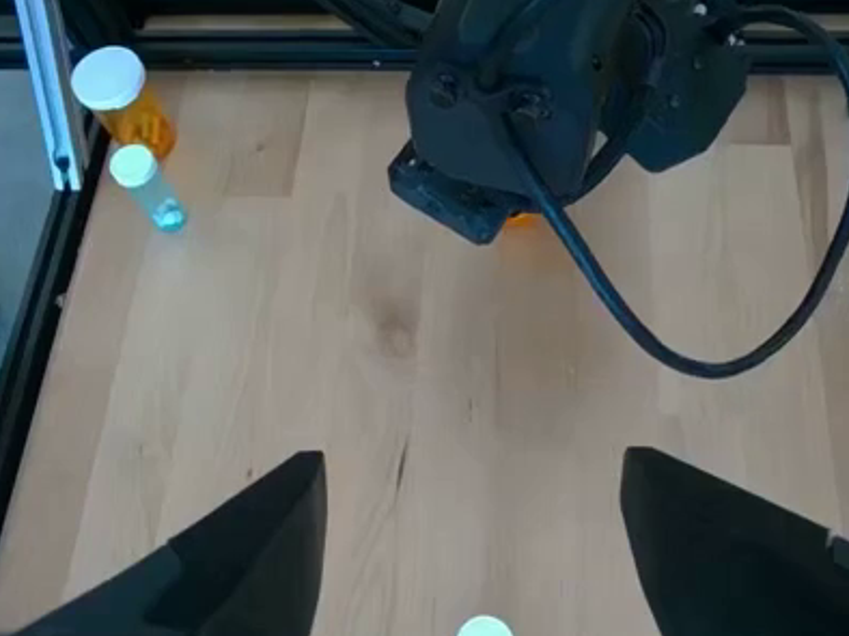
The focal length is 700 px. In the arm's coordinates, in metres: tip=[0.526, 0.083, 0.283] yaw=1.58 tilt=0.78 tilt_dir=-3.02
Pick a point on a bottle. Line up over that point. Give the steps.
Bottle: pixel (134, 173)
Spot straight below the gripper: (497, 611)
Error right in the image ≈ -0.206 m
Error up in the image ≈ 0.243 m
Image right, in the arm's axes = (cos(yaw), sin(yaw)) = (cos(1.58), sin(1.58)) = (-0.009, 1.000)
Image up, in the arm's axes = (-sin(yaw), cos(yaw)) = (-1.000, -0.009)
Move = error right * image right + error up * image up = -0.206 * (-0.009, 1.000) + 0.243 * (-1.000, -0.009) = (-0.241, -0.208) m
Target = tip + move = (0.526, 0.083) + (-0.241, -0.208) = (0.285, -0.125) m
Distance to move = sqrt((-0.241)^2 + (-0.208)^2) = 0.318 m
Lined up already (within 0.02 m)? 0.318 >= 0.02, so no
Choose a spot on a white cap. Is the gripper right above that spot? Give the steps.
White cap: pixel (110, 74)
Spot straight below the gripper: (497, 611)
Error right in the image ≈ -0.228 m
Error up in the image ≈ 0.313 m
Image right, in the arm's axes = (cos(yaw), sin(yaw)) = (cos(1.58), sin(1.58)) = (-0.009, 1.000)
Image up, in the arm's axes = (-sin(yaw), cos(yaw)) = (-1.000, -0.009)
Move = error right * image right + error up * image up = -0.228 * (-0.009, 1.000) + 0.313 * (-1.000, -0.009) = (-0.311, -0.231) m
Target = tip + move = (0.526, 0.083) + (-0.311, -0.231) = (0.215, -0.148) m
Distance to move = sqrt((-0.311)^2 + (-0.231)^2) = 0.387 m
Lined up (within 0.02 m)? 0.387 >= 0.02, so no
